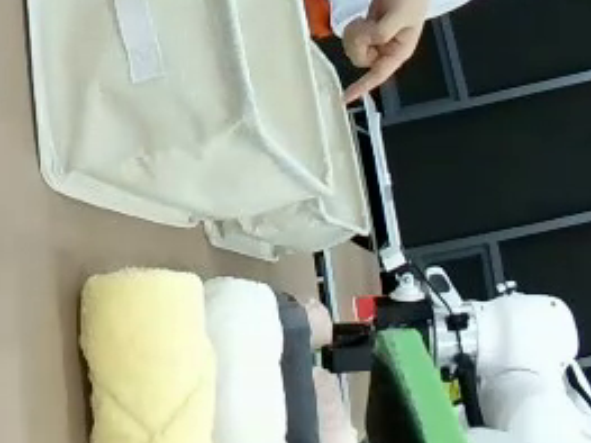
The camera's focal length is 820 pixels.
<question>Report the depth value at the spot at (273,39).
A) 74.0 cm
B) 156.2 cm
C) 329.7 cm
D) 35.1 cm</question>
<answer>A</answer>
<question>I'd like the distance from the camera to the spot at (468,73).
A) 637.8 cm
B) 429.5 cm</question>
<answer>B</answer>
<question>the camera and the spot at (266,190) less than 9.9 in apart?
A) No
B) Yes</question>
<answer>A</answer>
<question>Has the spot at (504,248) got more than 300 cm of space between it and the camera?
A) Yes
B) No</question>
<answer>A</answer>
